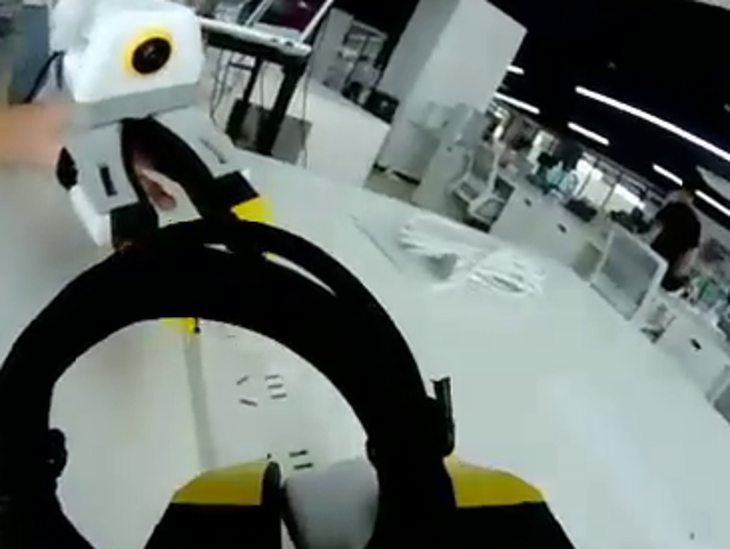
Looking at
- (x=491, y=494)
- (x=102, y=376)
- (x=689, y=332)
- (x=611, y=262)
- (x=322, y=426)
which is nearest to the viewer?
(x=491, y=494)

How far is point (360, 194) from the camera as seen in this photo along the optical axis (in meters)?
0.682

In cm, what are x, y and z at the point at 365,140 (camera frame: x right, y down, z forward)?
(0.6, -70.4, 214.9)

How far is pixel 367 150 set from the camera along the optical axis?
2.179 meters

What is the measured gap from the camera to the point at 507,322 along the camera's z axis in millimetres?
484

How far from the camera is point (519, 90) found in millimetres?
5064

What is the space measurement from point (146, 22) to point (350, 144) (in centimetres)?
204.4

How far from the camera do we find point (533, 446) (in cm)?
29.7

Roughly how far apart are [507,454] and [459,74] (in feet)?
15.612

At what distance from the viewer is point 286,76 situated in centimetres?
82.4

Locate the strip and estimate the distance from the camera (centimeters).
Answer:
(248, 390), 22.3 centimeters

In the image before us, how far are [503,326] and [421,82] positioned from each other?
4.374 metres

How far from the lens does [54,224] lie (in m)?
0.249

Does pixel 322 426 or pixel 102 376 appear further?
pixel 322 426

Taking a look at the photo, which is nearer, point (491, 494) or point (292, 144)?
point (491, 494)

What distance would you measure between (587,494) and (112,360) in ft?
1.120

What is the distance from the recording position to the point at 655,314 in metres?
1.949

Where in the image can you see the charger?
(324,510)

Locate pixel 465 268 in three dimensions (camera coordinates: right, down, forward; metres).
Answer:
(0.125, -0.008, 0.515)
